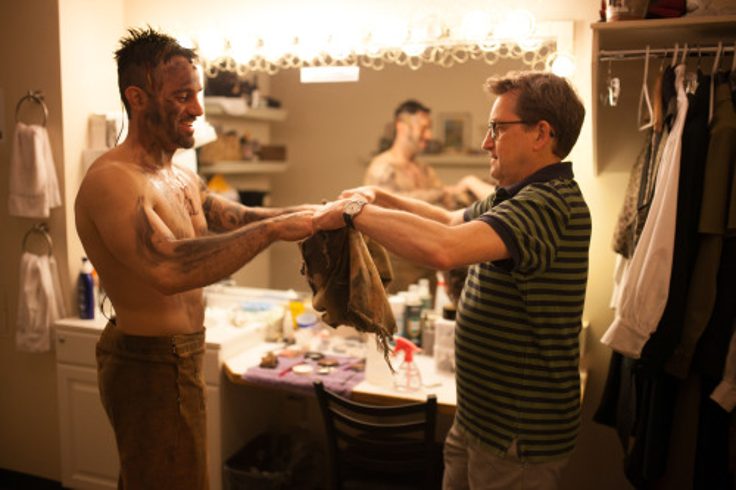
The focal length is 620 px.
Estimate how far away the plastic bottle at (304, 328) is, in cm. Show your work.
Edges: (308, 311), (304, 350)
Actual span ≈ 18.1 cm
Apparent span = √((308 − 304)² + (350 − 311)²) = 39 px
Distance = focal length × actual span ÷ apparent span = 620 × 18.1 ÷ 39 = 287.7 cm
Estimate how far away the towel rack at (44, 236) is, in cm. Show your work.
Edges: (41, 222), (41, 254)
Actual span ≈ 15.2 cm
Apparent span = 254 − 222 = 32 px
Distance = focal length × actual span ÷ apparent span = 620 × 15.2 ÷ 32 = 294.5 cm
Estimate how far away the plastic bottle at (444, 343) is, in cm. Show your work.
Edges: (445, 307), (444, 372)
Actual span ≈ 26.1 cm
Apparent span = √((445 − 444)² + (372 − 307)²) = 65 px
Distance = focal length × actual span ÷ apparent span = 620 × 26.1 ÷ 65 = 249.0 cm
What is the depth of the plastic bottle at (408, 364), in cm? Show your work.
Edges: (406, 338), (408, 391)
Actual span ≈ 20.2 cm
Apparent span = √((408 − 406)² + (391 − 338)²) = 53 px
Distance = focal length × actual span ÷ apparent span = 620 × 20.2 ÷ 53 = 236.3 cm
